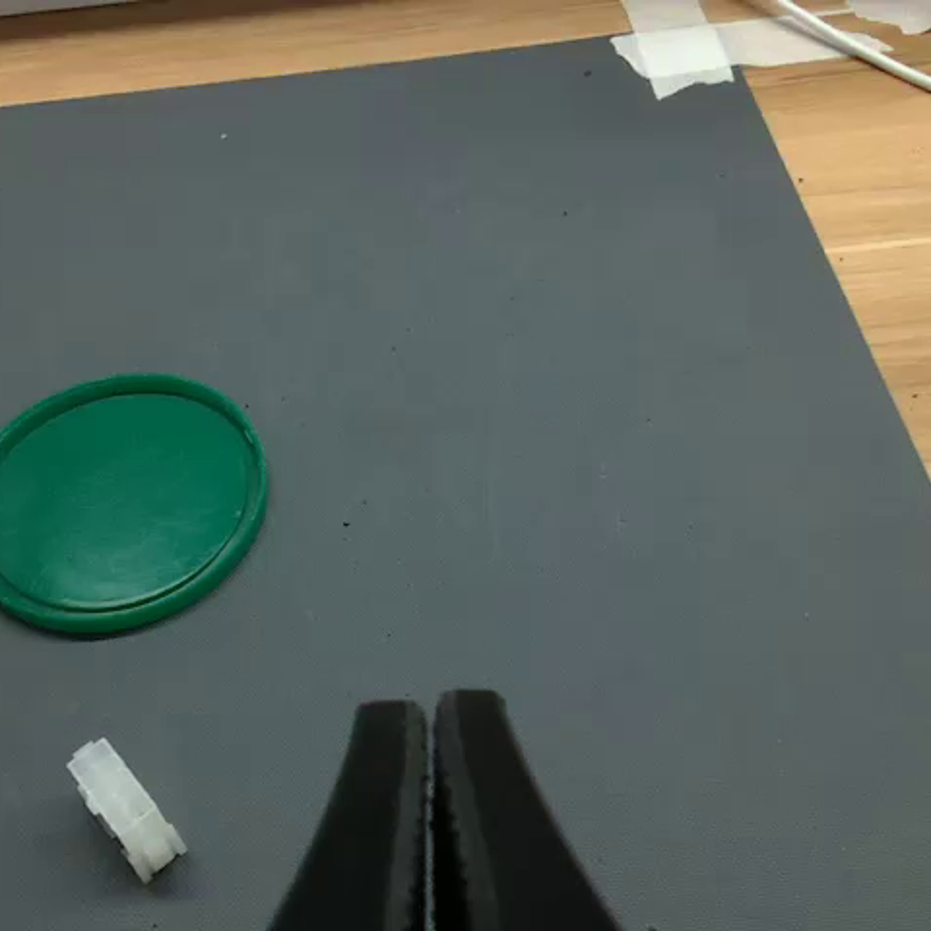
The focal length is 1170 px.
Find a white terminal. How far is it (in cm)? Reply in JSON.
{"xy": [125, 807], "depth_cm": 25.7}
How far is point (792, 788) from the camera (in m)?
0.262
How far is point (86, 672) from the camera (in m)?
0.300
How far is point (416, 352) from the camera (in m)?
0.359
